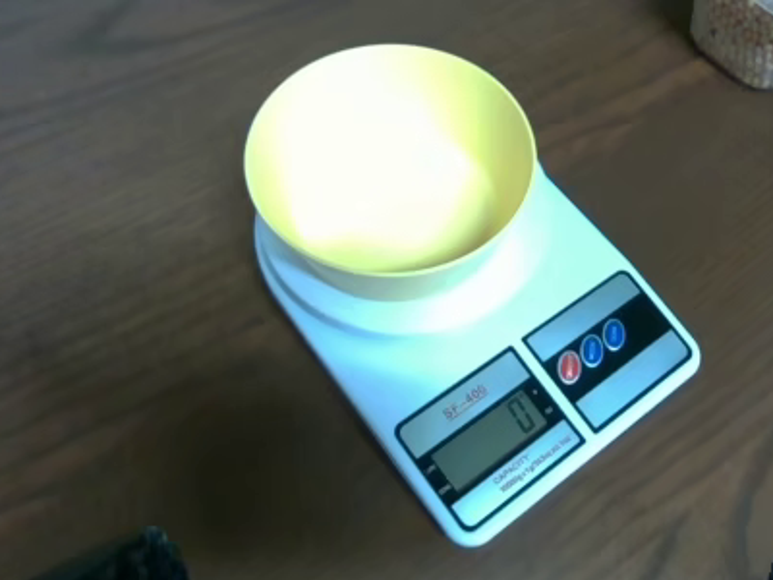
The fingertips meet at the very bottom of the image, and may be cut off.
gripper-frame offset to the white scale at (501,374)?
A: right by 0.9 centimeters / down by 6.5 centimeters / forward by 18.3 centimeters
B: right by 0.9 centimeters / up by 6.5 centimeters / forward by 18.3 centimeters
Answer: A
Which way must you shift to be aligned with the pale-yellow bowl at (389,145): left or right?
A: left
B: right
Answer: A
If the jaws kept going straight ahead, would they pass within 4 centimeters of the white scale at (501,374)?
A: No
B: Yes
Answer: A
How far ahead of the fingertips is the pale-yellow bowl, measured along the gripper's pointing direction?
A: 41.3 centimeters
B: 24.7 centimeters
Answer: B
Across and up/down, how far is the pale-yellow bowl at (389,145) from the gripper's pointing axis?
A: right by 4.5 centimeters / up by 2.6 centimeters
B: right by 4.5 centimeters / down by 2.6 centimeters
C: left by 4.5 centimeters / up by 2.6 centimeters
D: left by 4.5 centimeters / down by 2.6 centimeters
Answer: C
